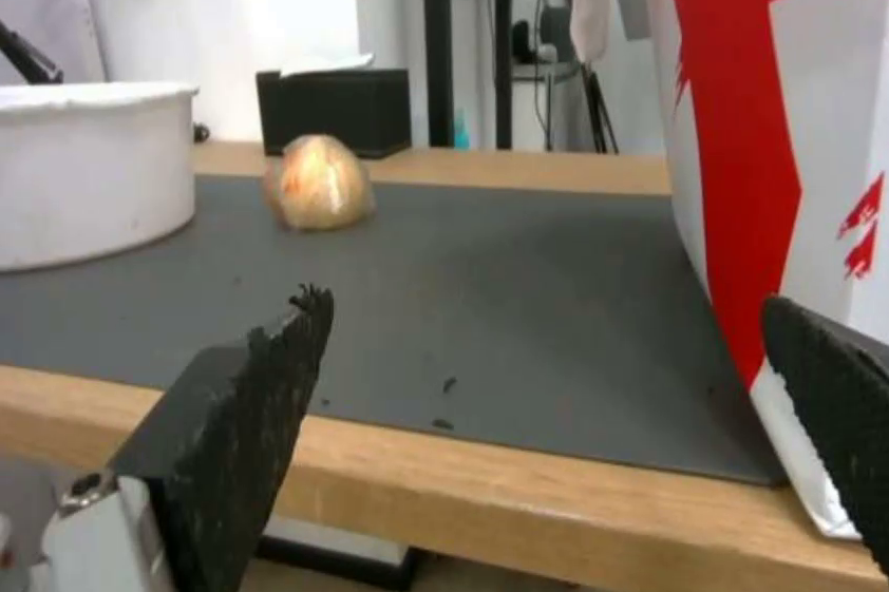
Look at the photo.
Prompt: Give your best guess for how wide the knotted bag at [318, 182] is. (Unit: mm) Roughly is fine.
Response: 91 millimeters

Prompt: Which is at less depth: the mat or the takeout bag at [843, 138]?
Response: The takeout bag.

